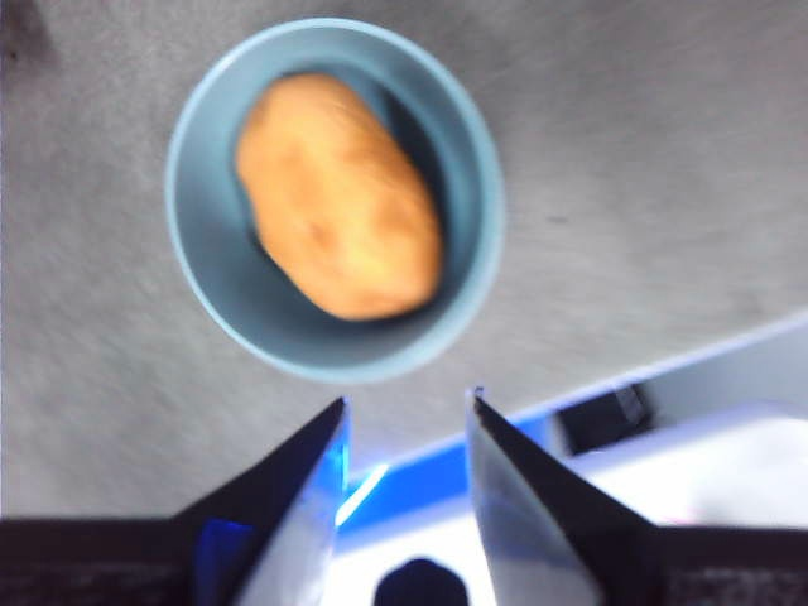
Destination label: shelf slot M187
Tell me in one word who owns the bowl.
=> Unknown
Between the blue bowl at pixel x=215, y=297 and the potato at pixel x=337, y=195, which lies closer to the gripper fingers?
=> The potato.
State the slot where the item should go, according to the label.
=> Shelf slot M187
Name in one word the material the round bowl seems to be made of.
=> Plastic
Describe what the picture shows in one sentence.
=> A blurry view from above shows a lumpy orange-yellow object, like a potato, in a round blue bowl on a grey surface, with the gripper's two fingers at the bottom.
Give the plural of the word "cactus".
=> Cacti or cactuses
